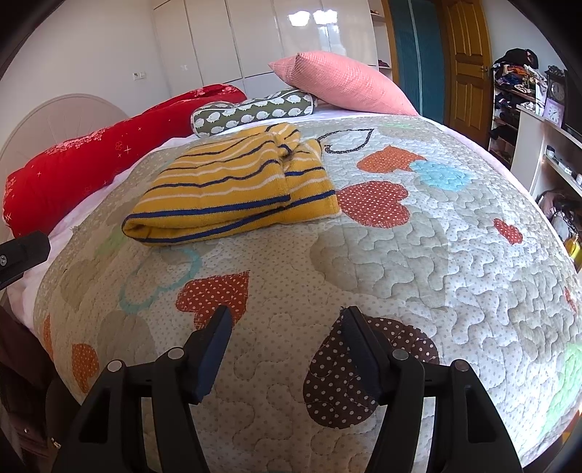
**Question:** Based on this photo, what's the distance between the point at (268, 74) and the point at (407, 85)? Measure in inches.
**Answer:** 72 in

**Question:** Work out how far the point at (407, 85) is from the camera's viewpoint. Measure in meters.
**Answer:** 1.98 m

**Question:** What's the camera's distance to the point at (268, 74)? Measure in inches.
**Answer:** 64 in

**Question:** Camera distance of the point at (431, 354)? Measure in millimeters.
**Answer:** 97 mm

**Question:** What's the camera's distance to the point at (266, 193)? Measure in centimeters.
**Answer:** 18 cm

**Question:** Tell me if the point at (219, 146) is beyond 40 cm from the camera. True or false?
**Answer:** false

